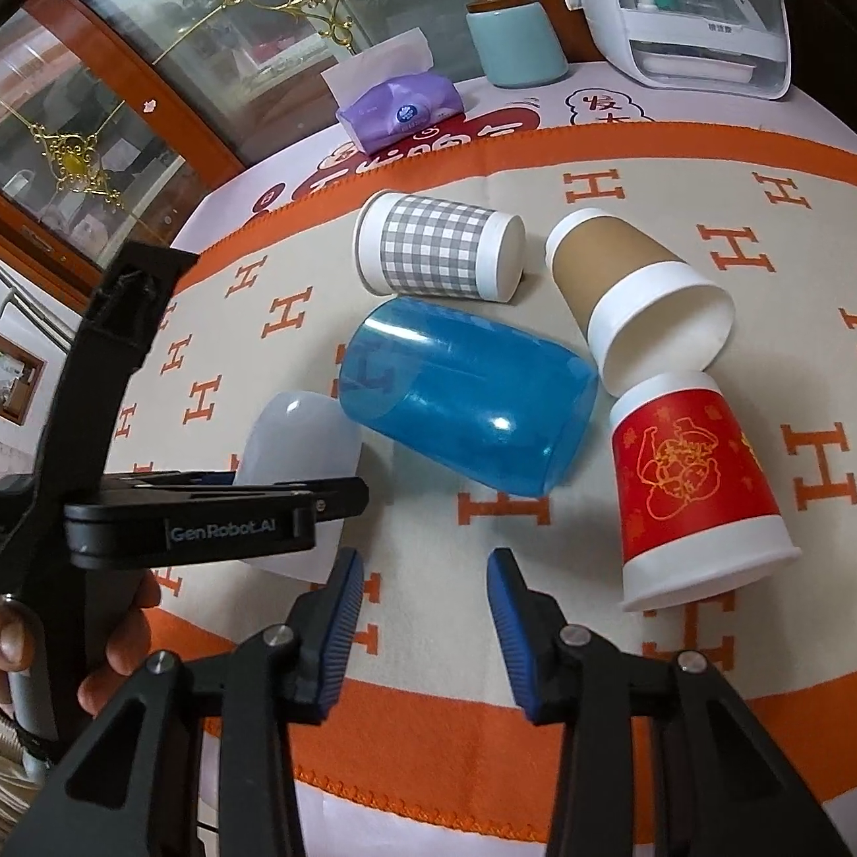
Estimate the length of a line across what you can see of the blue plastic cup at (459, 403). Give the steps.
Physical span ≈ 6.5 cm
Edge pixels: (437, 461), (492, 322)
Span in the image = √((492 - 437)² + (461 - 322)²) = 149 px
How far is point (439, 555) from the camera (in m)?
0.192
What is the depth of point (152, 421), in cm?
35.0
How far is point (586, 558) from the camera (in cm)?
16.5
